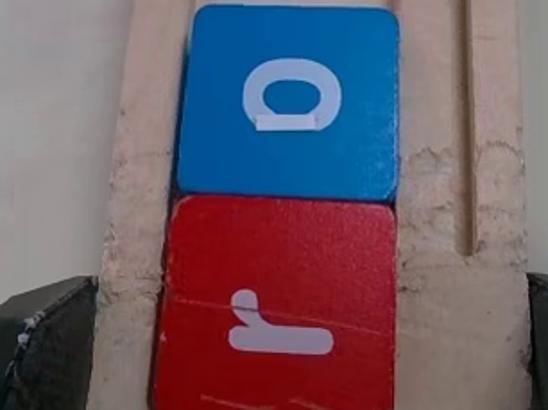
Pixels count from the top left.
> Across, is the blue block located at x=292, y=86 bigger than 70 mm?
no
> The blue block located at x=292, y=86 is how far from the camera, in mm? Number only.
101
